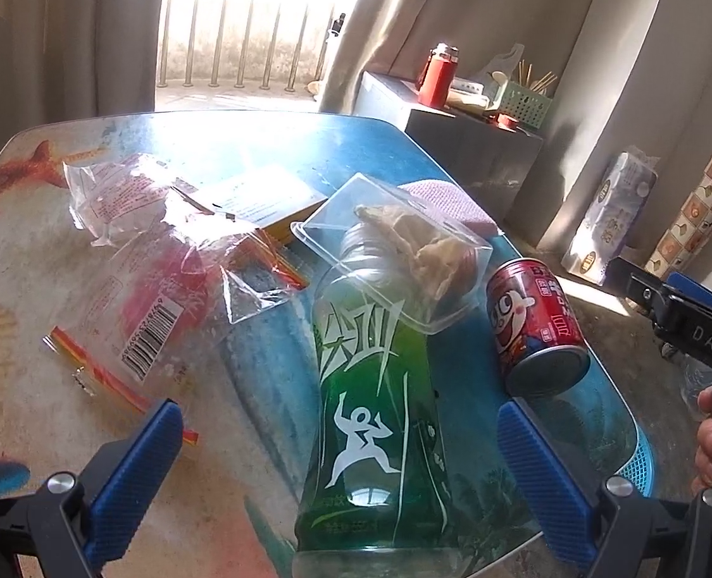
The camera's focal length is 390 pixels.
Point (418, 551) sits 11 centimetres from the camera.
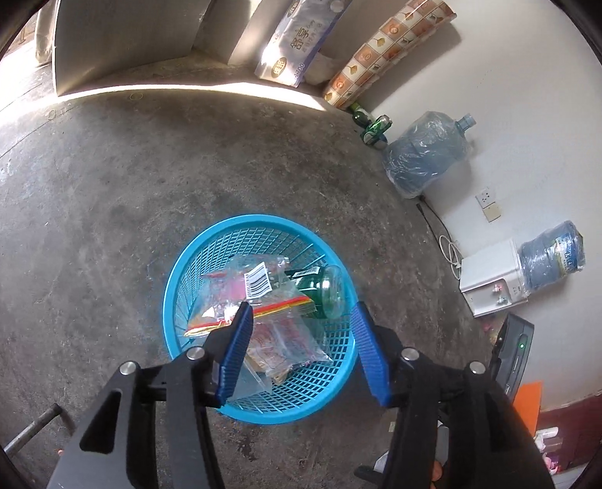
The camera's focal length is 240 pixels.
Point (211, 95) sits 61 centimetres from the camera.
